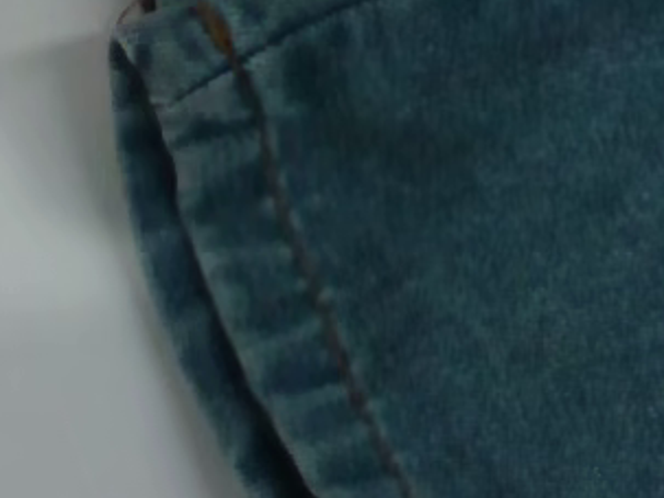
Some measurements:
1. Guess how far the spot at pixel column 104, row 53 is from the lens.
23.7 centimeters
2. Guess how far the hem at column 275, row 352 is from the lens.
22.7 centimeters
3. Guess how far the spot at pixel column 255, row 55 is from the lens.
22.0 centimeters
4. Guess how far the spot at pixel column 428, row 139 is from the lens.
23.4 centimeters
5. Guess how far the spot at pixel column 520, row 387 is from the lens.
23.0 centimeters
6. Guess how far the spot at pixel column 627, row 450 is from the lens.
23.1 centimeters
